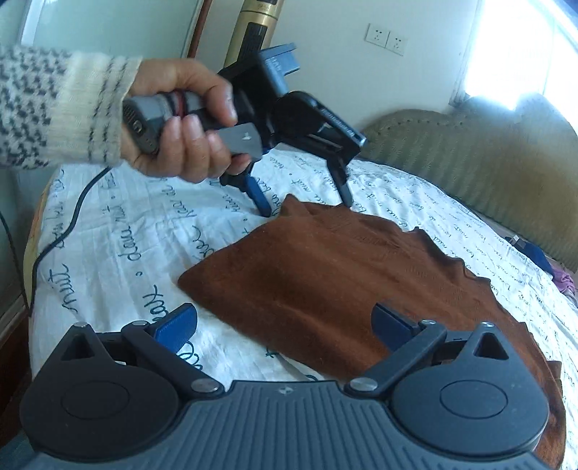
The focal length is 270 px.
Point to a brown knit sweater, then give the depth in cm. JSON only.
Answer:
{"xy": [343, 274], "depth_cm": 25.2}

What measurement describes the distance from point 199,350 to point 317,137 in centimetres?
20.7

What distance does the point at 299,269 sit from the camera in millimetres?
227

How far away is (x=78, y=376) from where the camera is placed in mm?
46

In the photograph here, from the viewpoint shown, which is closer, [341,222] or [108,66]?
[108,66]

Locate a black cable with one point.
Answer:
(72, 224)

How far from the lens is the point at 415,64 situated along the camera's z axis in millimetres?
870

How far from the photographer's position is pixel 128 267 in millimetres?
186

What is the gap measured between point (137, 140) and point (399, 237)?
1.128 ft

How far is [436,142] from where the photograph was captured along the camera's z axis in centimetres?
98.0

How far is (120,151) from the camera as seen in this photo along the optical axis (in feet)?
0.504

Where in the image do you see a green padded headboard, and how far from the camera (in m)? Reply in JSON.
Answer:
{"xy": [469, 155], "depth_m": 0.978}

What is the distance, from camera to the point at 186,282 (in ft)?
0.616

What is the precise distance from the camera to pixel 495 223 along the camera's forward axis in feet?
3.559

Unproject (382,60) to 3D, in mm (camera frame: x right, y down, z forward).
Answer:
(406, -744, 882)

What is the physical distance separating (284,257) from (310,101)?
139mm

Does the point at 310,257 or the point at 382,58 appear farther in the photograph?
the point at 382,58

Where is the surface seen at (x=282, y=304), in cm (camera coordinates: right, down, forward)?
(-0.1, 4.8, 19.9)

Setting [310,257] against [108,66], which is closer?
[108,66]

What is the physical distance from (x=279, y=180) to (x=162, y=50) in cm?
80.7

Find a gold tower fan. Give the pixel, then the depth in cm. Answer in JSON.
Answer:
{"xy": [252, 28], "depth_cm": 67.8}
